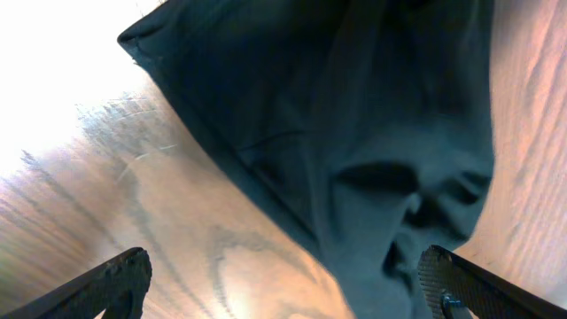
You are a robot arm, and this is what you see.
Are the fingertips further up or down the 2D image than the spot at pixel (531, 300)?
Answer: Up.
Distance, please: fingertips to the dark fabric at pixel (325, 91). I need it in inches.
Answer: About 3.4 in.
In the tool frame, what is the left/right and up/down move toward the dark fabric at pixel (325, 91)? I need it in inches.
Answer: 0.8 in to the right / 1.5 in up.
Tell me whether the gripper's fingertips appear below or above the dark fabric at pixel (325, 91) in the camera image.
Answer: Below.
